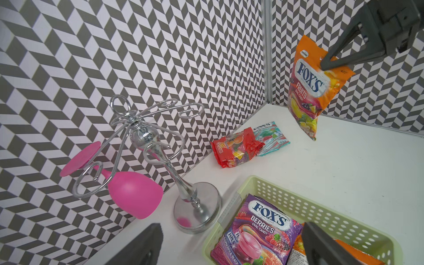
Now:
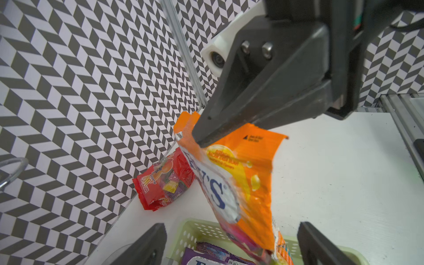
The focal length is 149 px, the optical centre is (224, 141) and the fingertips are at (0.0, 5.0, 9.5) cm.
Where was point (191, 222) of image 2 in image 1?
[255, 178]
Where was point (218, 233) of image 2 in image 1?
[272, 194]
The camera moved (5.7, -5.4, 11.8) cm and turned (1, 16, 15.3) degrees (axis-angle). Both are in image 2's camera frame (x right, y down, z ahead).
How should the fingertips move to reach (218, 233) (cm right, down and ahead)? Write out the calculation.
Match in image 1: (272, 194)
Lens distortion: small
Without the rotation = (272, 194) rotated by (-1, -16, -15.3) degrees = (241, 185)
Shift in y = 185 − 233 = -48 px
Pixels from centre = 185 − 141 = 44 px
Depth = (focal length × move down − pixels from centre × move ahead) ÷ shift = (149 × (-5.4) − 44 × 11.8) ÷ (-48) = (-804.6 − 519.2) ÷ (-48) = -1323.8 ÷ (-48) = 27.6 cm
Right of the camera ≈ -1.3 cm
Down from the camera ≈ 15.9 cm
From the fingertips = (right, down, depth) − fingertips = (-1.3, 15.9, 27.6) − (0.0, 5.0, 9.5) = (-1.3, 10.9, 18.1) cm
Is that point where the fingertips would close? no
